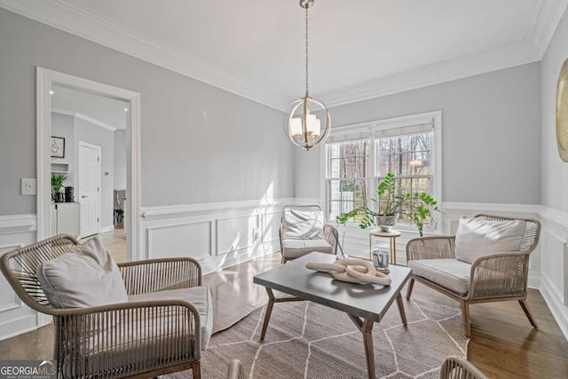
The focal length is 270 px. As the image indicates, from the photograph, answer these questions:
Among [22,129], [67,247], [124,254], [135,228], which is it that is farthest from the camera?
[124,254]

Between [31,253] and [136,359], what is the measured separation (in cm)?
80

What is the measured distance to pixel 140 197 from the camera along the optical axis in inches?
113

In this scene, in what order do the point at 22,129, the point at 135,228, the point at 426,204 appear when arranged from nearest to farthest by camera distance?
the point at 22,129
the point at 135,228
the point at 426,204

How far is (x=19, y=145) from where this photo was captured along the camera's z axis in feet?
7.00

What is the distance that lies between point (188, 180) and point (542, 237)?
4.08 meters

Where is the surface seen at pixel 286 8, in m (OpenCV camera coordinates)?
(0.02, -1.59, 2.35)

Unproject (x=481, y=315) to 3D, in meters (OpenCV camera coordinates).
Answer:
(1.74, 1.11, 2.37)

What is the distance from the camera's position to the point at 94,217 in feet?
21.2

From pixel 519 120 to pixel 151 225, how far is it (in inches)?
171

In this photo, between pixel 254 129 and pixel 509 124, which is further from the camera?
pixel 254 129

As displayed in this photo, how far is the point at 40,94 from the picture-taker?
7.25ft

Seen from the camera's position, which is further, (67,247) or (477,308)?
(477,308)

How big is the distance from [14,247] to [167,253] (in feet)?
4.27

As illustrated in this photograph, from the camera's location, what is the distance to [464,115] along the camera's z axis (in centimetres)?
339

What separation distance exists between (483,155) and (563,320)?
1.88m

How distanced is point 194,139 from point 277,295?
2.13 metres

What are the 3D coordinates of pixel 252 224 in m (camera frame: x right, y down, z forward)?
(-0.50, 0.55, 4.24)

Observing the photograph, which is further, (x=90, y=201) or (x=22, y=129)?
(x=90, y=201)

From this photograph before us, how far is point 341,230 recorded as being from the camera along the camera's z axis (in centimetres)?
448

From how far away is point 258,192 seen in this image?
4.34 metres

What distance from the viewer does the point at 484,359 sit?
1.78 metres

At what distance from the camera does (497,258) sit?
2.07 m
